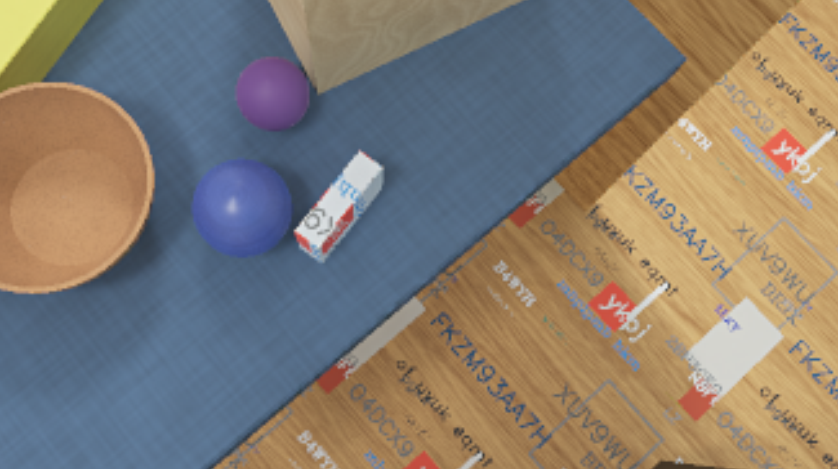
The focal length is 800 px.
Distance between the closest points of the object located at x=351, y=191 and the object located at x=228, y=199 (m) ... 0.007 m
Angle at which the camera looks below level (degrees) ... 76 deg
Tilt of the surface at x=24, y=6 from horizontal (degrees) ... 0 deg
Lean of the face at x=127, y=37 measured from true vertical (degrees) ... 90 deg
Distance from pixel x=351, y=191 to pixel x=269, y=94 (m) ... 0.068 m
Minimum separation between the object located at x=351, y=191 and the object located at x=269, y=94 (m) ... 0.041 m
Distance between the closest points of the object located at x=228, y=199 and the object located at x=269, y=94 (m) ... 0.022 m
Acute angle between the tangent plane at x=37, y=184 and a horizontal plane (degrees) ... 1 deg
